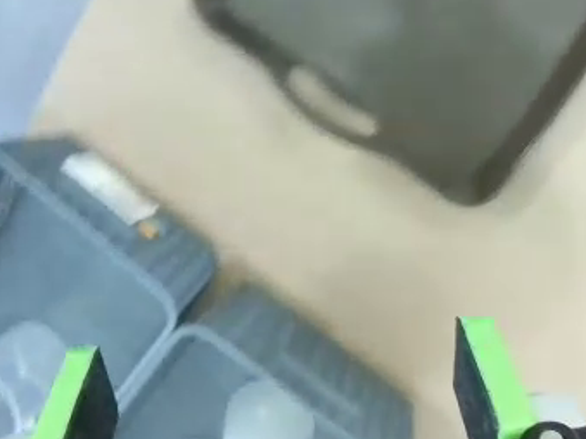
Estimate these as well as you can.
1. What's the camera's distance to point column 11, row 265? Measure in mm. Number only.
607
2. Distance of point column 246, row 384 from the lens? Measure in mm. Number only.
576
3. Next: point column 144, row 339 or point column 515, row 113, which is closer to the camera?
point column 515, row 113
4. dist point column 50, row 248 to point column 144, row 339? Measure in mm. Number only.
130
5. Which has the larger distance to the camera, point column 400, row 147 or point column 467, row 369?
point column 400, row 147
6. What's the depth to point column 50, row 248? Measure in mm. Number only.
591
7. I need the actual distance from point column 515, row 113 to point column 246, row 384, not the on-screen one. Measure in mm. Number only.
338
